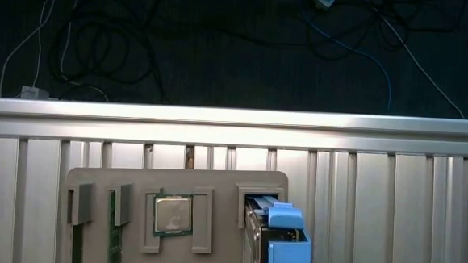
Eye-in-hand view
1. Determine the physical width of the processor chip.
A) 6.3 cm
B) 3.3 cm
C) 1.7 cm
B) 3.3 cm
